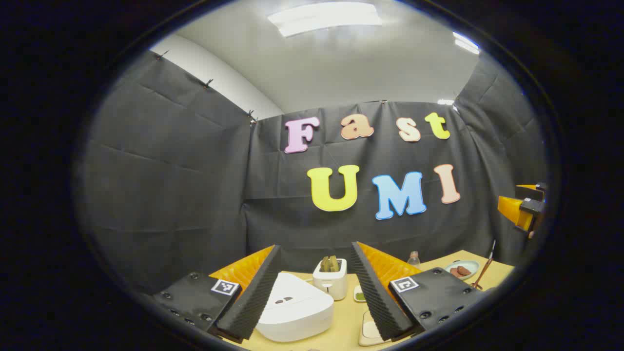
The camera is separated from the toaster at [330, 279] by 19.2 in.
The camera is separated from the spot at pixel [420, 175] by 32.4 in.
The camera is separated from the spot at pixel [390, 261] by 3.6 in.
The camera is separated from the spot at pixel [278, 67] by 77.5 in.
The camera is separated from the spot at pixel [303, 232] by 38.0 in.
